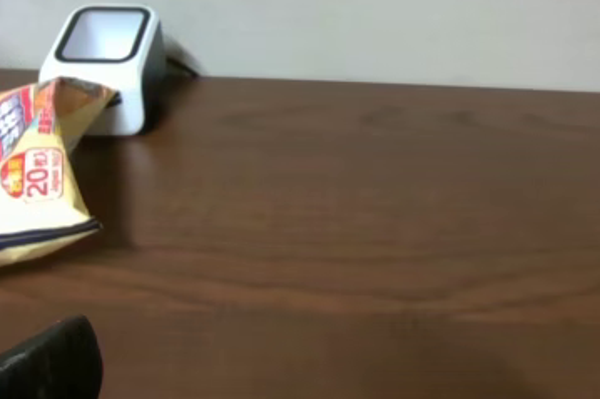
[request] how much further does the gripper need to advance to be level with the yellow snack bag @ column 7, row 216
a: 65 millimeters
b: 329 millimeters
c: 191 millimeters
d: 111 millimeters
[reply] c
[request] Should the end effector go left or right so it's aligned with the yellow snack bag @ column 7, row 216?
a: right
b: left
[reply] b
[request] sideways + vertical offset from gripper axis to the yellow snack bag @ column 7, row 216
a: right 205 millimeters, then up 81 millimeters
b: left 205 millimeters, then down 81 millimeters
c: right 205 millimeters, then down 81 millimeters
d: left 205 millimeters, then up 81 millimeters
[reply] b
